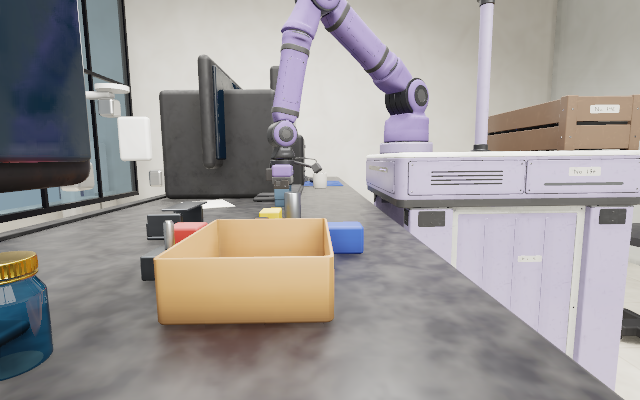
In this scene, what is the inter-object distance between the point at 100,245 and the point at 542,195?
42.25 inches

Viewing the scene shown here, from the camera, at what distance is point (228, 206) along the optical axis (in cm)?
118.4

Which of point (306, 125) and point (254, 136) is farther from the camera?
point (306, 125)

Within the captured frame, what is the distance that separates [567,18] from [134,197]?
17.326 feet

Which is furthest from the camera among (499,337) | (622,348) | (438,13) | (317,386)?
(438,13)

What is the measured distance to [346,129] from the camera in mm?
3980

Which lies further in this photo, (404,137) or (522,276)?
(404,137)

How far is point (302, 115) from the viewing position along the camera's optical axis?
395.2 cm

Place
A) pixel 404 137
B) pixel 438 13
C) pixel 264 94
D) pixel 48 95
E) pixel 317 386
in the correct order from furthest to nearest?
1. pixel 438 13
2. pixel 264 94
3. pixel 404 137
4. pixel 48 95
5. pixel 317 386

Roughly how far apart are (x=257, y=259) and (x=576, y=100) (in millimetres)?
1011

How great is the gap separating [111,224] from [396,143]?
0.898 metres

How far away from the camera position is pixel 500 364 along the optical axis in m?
0.273

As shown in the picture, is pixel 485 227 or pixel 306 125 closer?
pixel 485 227

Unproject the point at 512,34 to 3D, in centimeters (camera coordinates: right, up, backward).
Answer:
(219.9, 189.0, -387.9)

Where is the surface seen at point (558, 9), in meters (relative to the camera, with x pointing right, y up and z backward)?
(2.689, 2.148, -3.830)

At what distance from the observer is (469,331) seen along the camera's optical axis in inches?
12.82

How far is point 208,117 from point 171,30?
10.737 ft

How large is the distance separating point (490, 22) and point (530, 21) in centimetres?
387.3

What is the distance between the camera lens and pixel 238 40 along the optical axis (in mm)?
3841

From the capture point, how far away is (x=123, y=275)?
19.44 inches

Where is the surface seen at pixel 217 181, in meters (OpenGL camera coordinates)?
(-0.425, 0.077, -1.410)

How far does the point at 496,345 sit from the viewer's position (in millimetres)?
301

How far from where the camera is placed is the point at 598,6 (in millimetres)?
3293
